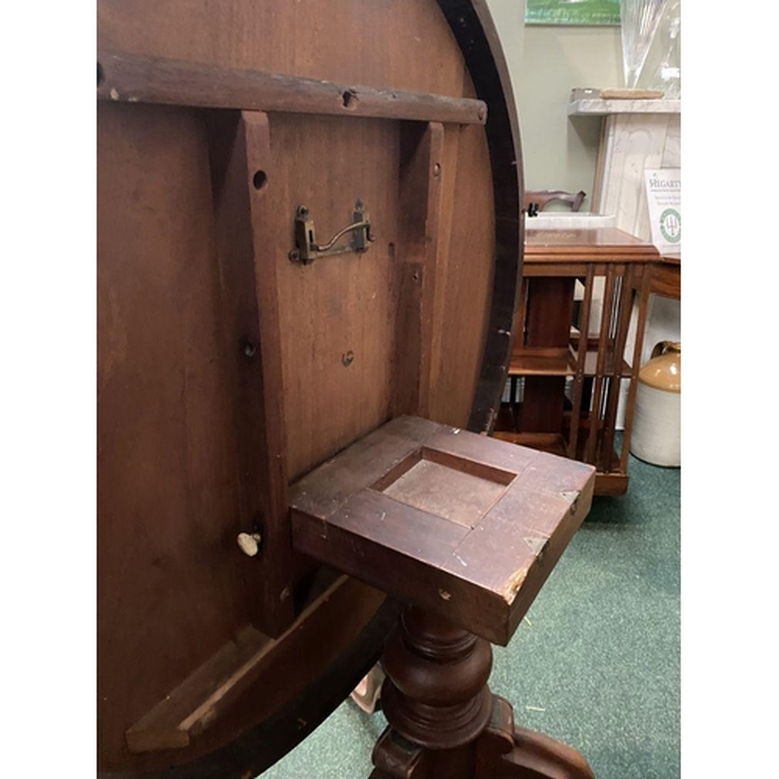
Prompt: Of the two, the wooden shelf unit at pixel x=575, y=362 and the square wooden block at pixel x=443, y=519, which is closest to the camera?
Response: The square wooden block

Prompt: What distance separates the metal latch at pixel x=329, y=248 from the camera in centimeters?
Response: 119 centimeters

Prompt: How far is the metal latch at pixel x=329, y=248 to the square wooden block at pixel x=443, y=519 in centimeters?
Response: 36 centimeters

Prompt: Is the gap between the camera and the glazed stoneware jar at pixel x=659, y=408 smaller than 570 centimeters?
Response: Yes

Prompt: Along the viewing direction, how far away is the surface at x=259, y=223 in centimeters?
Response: 103 centimeters

